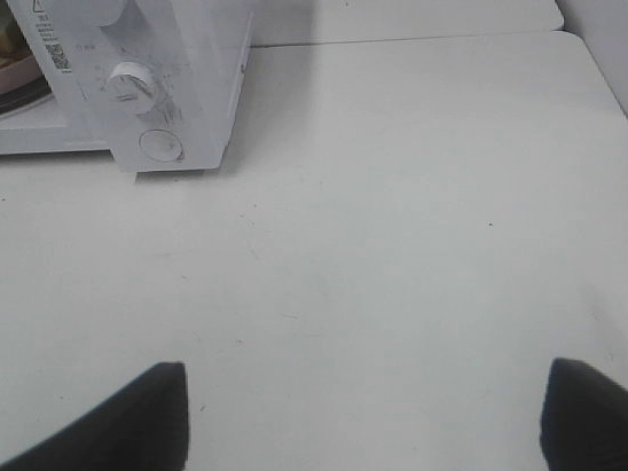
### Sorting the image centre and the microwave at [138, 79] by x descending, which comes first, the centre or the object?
The centre

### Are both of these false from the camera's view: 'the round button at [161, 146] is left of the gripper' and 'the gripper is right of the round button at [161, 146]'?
No

